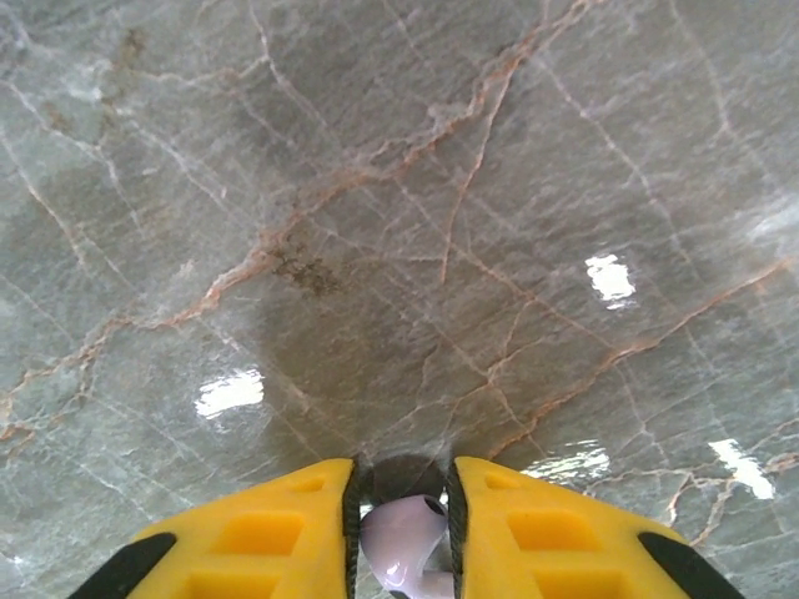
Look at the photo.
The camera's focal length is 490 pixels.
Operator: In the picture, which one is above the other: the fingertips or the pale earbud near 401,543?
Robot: the fingertips
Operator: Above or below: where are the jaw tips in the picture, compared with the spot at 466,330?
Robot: below
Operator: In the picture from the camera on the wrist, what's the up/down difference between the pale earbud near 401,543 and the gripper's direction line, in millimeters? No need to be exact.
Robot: down 7 mm
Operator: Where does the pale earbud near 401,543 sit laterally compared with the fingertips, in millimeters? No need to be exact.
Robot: left 1 mm
